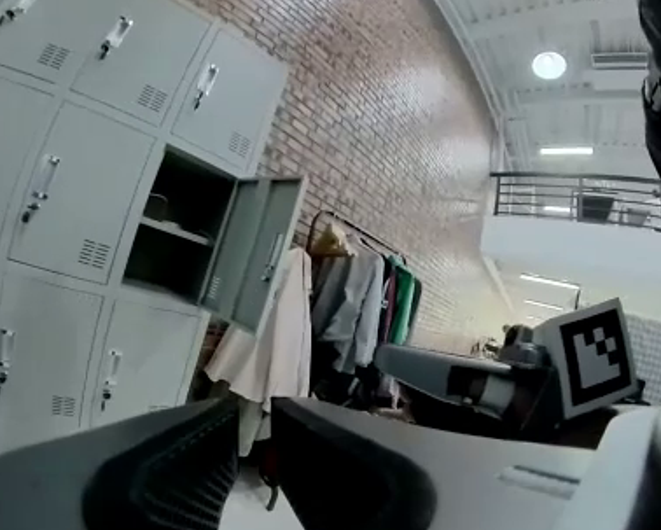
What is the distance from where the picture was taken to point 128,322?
0.560 meters

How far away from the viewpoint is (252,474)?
1.213 m

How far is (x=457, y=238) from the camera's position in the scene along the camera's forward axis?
3.537 meters

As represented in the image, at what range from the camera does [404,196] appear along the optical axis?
234.4cm

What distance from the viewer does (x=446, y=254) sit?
3.323 m

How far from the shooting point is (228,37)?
25.48 inches

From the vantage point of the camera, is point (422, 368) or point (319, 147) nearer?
point (422, 368)

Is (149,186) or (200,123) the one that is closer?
(149,186)

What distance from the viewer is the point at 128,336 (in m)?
0.562

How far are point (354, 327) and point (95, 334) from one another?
1103mm

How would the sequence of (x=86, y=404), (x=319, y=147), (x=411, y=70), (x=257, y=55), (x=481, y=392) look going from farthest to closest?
1. (x=411, y=70)
2. (x=319, y=147)
3. (x=257, y=55)
4. (x=86, y=404)
5. (x=481, y=392)

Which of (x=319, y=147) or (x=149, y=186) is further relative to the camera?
(x=319, y=147)

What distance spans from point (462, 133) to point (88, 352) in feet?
14.060

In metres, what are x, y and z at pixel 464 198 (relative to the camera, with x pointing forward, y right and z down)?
(3.604, 1.855, -0.897)

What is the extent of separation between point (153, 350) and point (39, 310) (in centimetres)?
33.4

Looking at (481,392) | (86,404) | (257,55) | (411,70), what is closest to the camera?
(481,392)

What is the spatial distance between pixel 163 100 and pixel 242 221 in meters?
0.409

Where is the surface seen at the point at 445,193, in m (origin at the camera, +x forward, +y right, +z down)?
(3.035, 1.330, -0.810)

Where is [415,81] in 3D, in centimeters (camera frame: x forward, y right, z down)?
(234.2, 90.0, -174.9)

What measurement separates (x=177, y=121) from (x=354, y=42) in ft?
5.733

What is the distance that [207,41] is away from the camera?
602 millimetres

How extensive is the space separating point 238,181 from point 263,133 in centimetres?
18.8

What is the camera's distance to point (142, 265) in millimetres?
811
